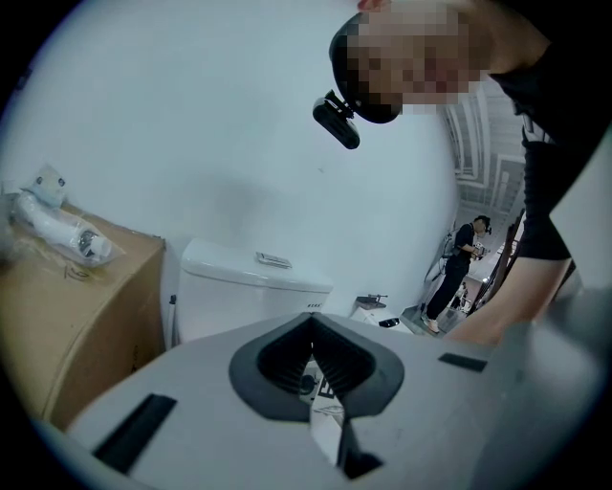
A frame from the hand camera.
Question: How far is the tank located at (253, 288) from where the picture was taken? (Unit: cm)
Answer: 26.0 centimetres

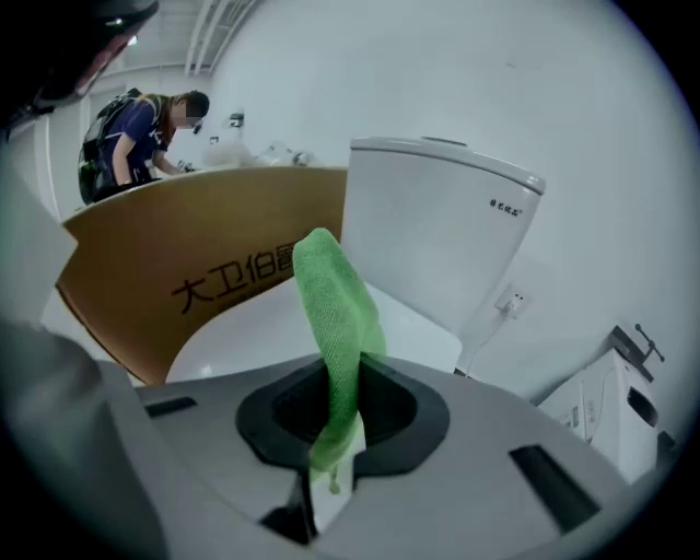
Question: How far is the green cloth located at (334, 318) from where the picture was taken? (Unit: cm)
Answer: 9.8 centimetres

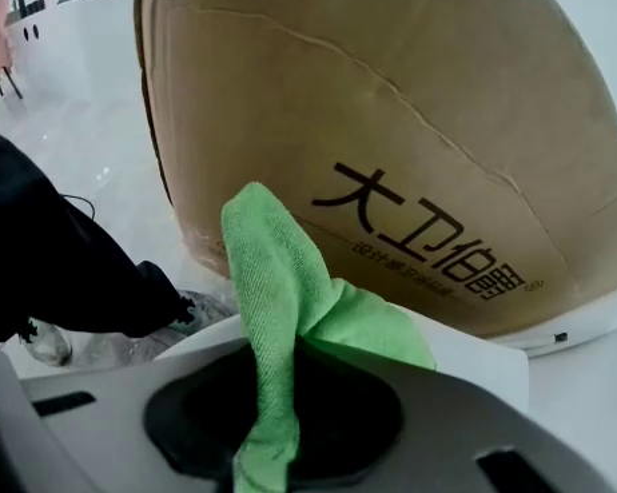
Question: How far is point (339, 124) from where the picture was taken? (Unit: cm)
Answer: 14.4 centimetres

